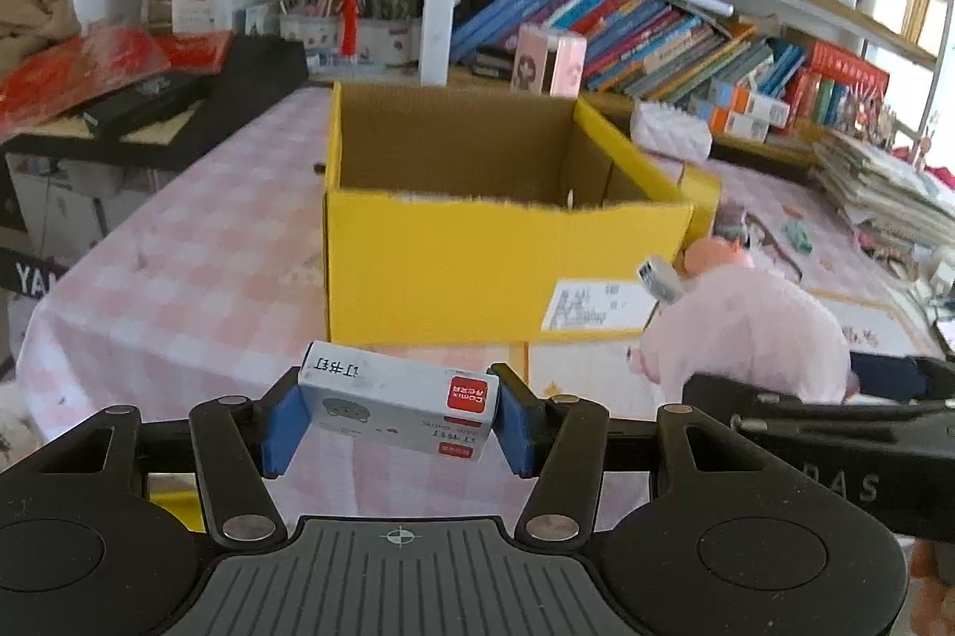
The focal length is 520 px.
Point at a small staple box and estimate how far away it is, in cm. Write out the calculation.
Location: (360, 394)
Opposite edges: (299, 382), (493, 420)
Span in pixels = √((493 - 299)² + (420 - 382)²) = 198 px
Actual span ≈ 4.8 cm
Depth = focal length · actual span / span in pixels = 520 · 4.8 / 198 = 12.6 cm
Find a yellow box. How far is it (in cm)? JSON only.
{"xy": [441, 159], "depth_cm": 49.7}
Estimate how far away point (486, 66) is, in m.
0.789
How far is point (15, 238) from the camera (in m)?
1.353
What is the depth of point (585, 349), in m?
0.355
